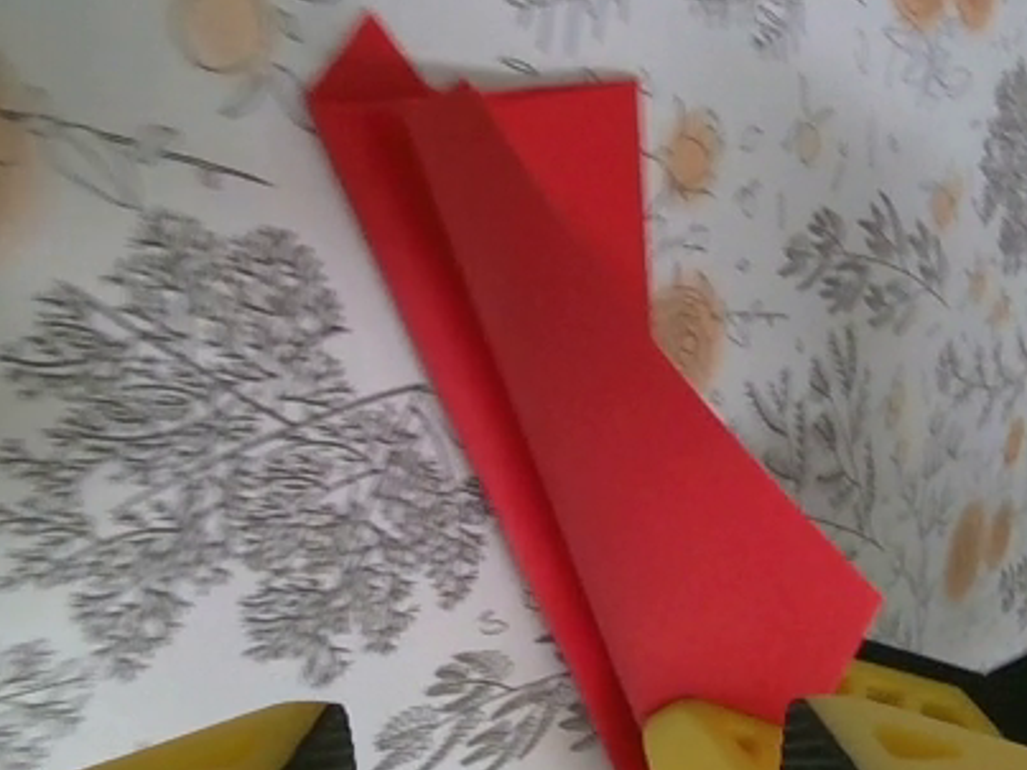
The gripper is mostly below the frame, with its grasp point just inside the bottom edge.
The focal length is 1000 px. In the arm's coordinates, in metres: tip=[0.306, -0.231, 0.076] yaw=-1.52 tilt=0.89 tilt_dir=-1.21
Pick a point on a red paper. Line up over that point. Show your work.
Red paper: at (592, 404)
Going straight down, the gripper lands at: (213, 575)
Gap right in the image ≈ 0.044 m
Gap up in the image ≈ 0.020 m
Image right, in the arm's axes = (cos(yaw), sin(yaw)) = (cos(-1.52), sin(-1.52)) = (0.051, -0.999)
Image up, in the arm's axes = (-sin(yaw), cos(yaw)) = (0.999, 0.051)
Move = gap right · image right + gap up · image up = 0.044 · (0.051, -0.999) + 0.020 · (0.999, 0.051) = (0.022, -0.043) m
New position = tip + move = (0.306, -0.231) + (0.022, -0.043) = (0.328, -0.274) m
Distance to move = √(0.022² + (-0.043)²) = 0.048 m
Lined up already (within 0.02 m)? 0.048 ≥ 0.02, so no
